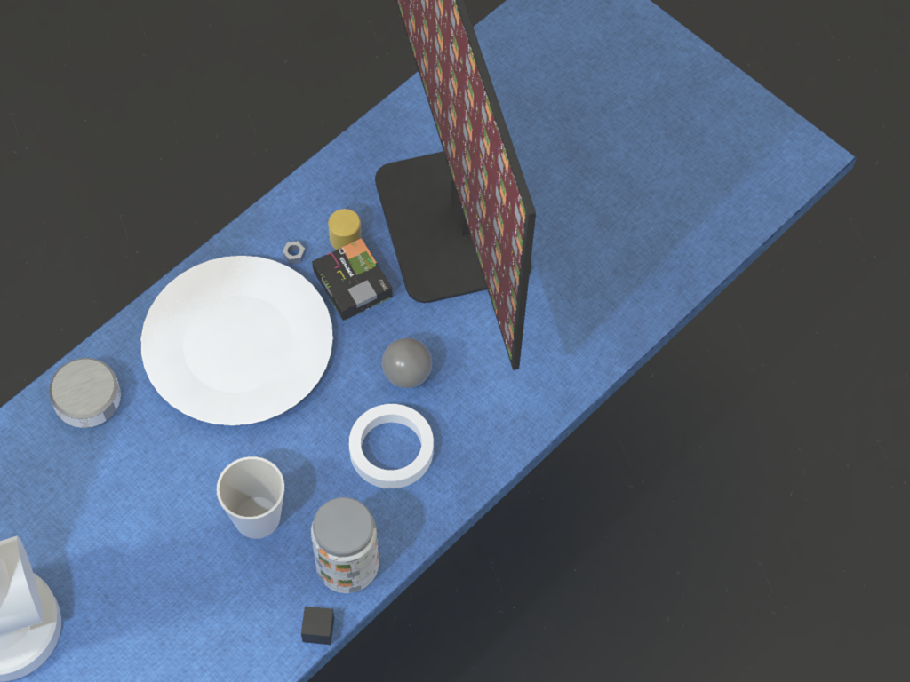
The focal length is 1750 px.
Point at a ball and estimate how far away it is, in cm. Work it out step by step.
Pixel: (407, 362)
Endpoints: (382, 362), (431, 362)
Apparent size = 431 − 382 = 49 px
Actual size ≈ 6.1 cm
Depth = focal length × actual size ÷ apparent size = 1750 × 6.1 ÷ 49 = 217.9 cm
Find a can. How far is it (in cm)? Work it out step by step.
Pixel: (84, 392)
Endpoints: (72, 360), (97, 425)
Apparent size = √((97 − 72)² + (425 − 360)²) = 70 px
Actual size ≈ 9.0 cm
Depth = focal length × actual size ÷ apparent size = 1750 × 9.0 ÷ 70 = 225.0 cm
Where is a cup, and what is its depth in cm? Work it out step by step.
Pixel: (251, 495)
Endpoints: (233, 462), (276, 527)
Apparent size = √((276 − 233)² + (527 − 462)²) = 78 px
Actual size ≈ 9.5 cm
Depth = focal length × actual size ÷ apparent size = 1750 × 9.5 ÷ 78 = 213.1 cm
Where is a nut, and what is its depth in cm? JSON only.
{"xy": [291, 248], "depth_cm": 231.0}
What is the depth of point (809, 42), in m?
3.25
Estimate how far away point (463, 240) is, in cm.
231.6
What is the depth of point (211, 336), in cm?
225.1
